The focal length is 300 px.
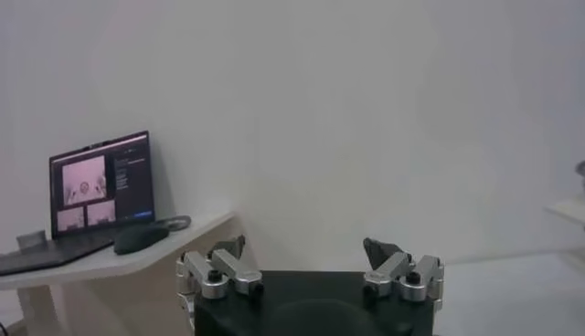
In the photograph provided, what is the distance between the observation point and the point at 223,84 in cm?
76.9

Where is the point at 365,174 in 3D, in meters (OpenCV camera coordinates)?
(0.165, 0.013, 0.696)

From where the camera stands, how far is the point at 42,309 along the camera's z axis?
2.633ft

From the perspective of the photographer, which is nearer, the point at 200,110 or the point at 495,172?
the point at 495,172

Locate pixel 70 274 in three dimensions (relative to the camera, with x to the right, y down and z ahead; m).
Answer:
(-0.367, 0.173, 0.489)

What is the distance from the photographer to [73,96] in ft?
2.963

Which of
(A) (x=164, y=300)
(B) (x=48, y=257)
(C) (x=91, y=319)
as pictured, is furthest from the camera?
(C) (x=91, y=319)

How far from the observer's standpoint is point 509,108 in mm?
609

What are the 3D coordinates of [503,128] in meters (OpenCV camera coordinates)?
(0.432, -0.085, 0.615)

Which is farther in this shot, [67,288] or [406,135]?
[67,288]

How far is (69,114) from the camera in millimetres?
914

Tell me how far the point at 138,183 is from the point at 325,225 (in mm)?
509

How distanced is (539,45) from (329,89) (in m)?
0.422

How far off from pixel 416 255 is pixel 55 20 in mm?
1205

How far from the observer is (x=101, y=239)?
0.672m

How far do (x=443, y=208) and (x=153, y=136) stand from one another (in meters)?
0.768

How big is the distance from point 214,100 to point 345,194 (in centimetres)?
41.1

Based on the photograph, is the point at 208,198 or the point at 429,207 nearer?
the point at 429,207

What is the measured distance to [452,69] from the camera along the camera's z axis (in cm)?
63.0

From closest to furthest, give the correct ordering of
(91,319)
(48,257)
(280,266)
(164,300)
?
(48,257) → (280,266) → (164,300) → (91,319)

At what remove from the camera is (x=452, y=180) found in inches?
25.55

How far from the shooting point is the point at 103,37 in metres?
0.856

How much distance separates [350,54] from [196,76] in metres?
0.401
